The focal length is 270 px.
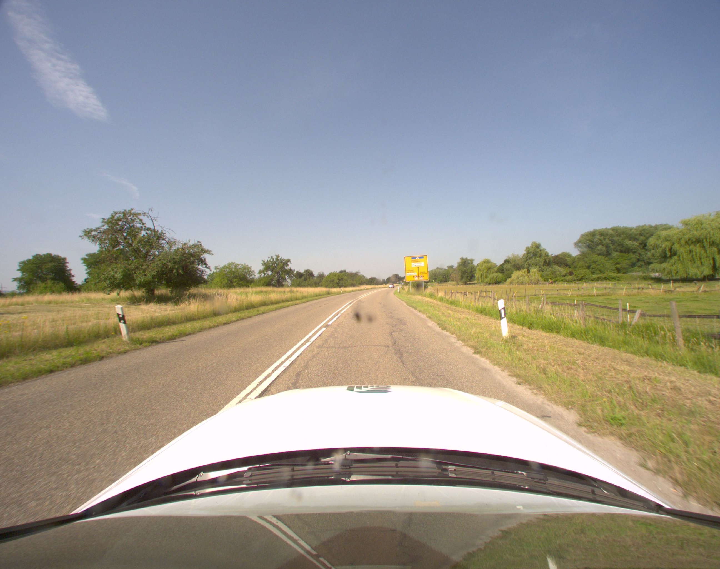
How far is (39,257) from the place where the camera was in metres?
79.0

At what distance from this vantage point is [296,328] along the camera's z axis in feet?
30.7

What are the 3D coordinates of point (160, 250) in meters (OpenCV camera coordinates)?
(-15.40, -2.38, 20.28)

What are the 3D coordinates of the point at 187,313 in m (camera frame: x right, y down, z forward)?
(-7.79, 1.31, 11.82)

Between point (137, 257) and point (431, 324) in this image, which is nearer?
point (431, 324)

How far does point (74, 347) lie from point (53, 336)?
60 cm

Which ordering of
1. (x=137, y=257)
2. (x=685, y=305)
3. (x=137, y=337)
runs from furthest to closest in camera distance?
(x=685, y=305) > (x=137, y=257) > (x=137, y=337)

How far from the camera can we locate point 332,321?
11.2 metres

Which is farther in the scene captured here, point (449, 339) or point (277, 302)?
point (277, 302)

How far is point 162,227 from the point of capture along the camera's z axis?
21337mm

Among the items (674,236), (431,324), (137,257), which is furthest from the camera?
(674,236)

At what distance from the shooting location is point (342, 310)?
15.6 meters

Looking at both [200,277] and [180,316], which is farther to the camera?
[200,277]

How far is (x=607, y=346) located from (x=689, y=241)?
7337 centimetres

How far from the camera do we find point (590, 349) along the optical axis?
6351mm

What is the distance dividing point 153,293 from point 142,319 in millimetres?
14486

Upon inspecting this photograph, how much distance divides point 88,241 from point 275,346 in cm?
2190

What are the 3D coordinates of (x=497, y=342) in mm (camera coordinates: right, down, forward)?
(2946, 1310, 6001)

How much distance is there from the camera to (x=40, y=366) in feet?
16.4

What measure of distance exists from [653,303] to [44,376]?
128ft

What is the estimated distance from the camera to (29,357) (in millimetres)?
5614

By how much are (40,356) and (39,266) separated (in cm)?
11479

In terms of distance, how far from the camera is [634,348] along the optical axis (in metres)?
6.80
